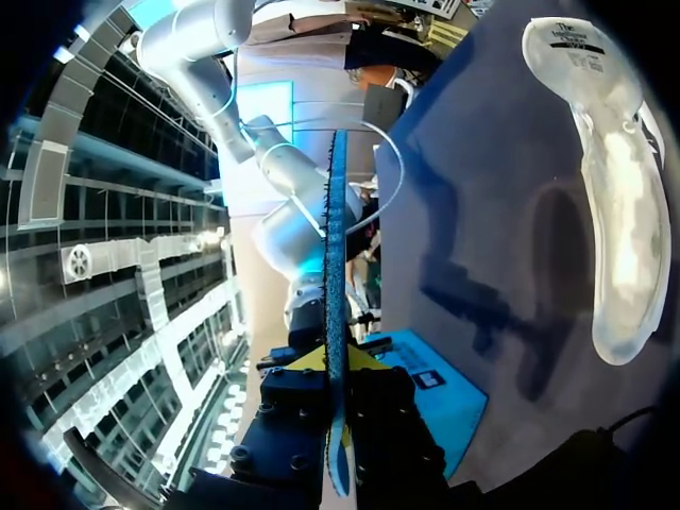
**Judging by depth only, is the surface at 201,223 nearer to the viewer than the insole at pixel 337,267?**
no

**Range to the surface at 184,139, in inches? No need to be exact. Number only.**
163

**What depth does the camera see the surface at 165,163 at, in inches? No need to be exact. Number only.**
142

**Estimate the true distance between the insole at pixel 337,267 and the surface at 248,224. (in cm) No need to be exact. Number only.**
227

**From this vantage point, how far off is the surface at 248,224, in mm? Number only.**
2129

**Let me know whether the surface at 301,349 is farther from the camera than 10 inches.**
no

